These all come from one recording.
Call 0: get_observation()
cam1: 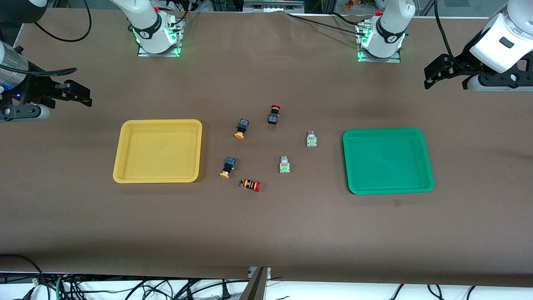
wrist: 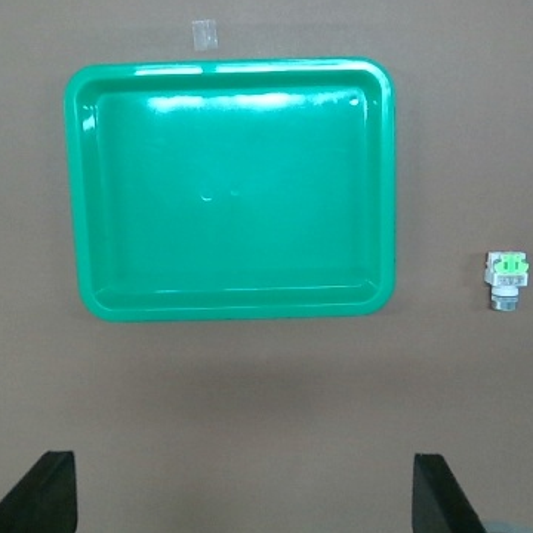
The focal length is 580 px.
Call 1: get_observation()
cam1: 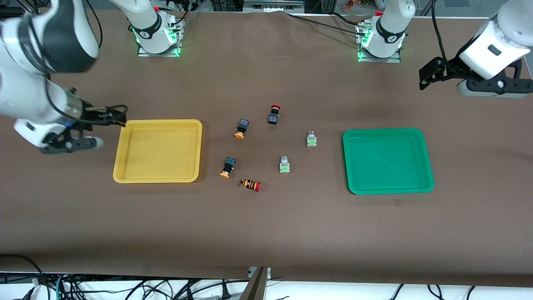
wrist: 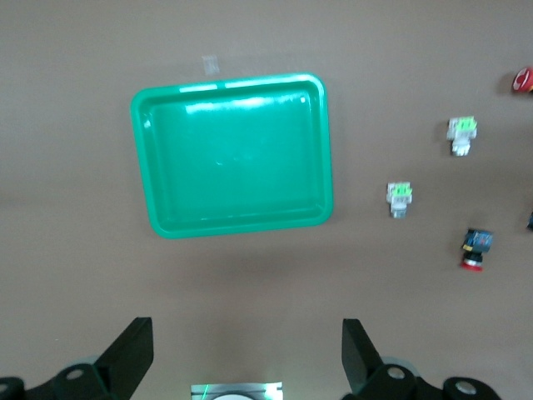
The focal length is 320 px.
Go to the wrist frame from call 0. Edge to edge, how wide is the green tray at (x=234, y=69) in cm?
33 cm
